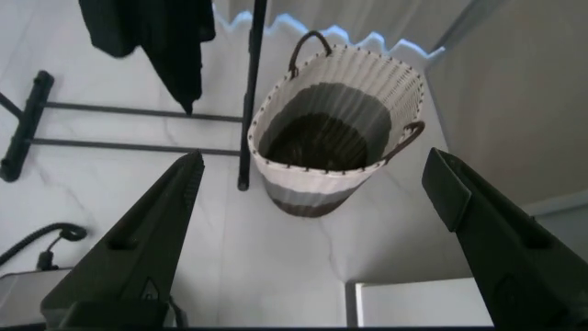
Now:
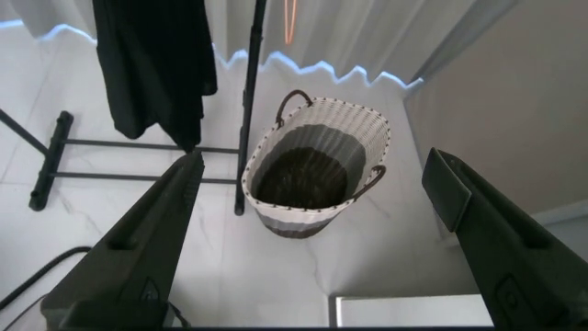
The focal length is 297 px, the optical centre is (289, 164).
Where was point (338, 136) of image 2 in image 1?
[358, 98]
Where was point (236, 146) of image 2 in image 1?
[240, 114]
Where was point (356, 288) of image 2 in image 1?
[375, 274]
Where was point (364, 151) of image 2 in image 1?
[388, 115]
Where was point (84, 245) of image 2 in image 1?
[63, 221]
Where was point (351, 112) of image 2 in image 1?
[376, 66]
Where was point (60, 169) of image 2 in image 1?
[37, 135]
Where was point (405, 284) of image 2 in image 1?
[431, 271]
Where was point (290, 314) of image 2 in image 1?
[302, 303]
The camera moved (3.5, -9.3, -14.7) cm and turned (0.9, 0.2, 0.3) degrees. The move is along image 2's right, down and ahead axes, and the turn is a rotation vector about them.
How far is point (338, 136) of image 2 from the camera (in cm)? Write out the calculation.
Match in image 1: (358, 98)
Lens distortion: small
With the camera's turn undone = (358, 98) rotated by (-0.9, -0.2, -0.3) degrees = (356, 103)
Disparity in y = 103 − 136 = -33 px
Pixels from centre = 103 − 164 = -61 px
Depth = (focal length × move down − pixels from centre × move ahead) ÷ disparity = (297 × (-9.3) − (-61) × (-14.7)) ÷ (-33) = (-2762.1 − 896.7) ÷ (-33) = -3658.8 ÷ (-33) = 110.9 cm
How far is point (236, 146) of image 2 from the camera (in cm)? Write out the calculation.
Match in image 1: (240, 114)
Lens distortion: small
With the camera's turn undone = (240, 114) rotated by (-0.9, -0.2, -0.3) degrees = (239, 119)
Disparity in y = 119 − 146 = -27 px
Pixels from centre = 119 − 164 = -45 px
Depth = (focal length × move down − pixels from centre × move ahead) ÷ disparity = (297 × (-9.3) − (-45) × (-14.7)) ÷ (-27) = (-2762.1 − 661.5) ÷ (-27) = -3423.6 ÷ (-27) = 126.8 cm
